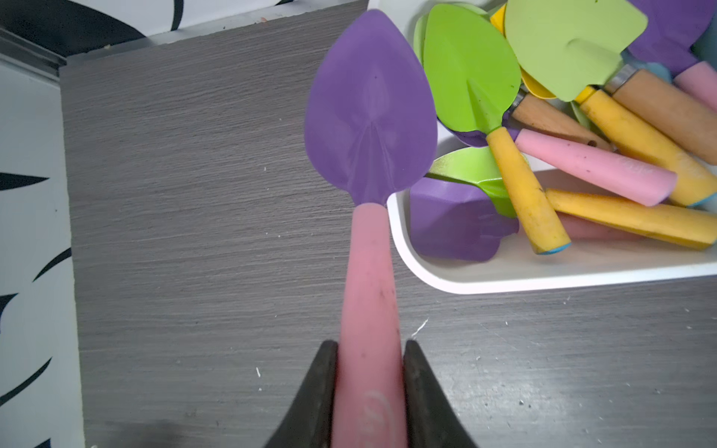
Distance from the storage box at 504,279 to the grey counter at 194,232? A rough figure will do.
320 millimeters
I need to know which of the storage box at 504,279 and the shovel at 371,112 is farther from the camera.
the storage box
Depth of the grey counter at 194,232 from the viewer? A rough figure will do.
292 millimeters
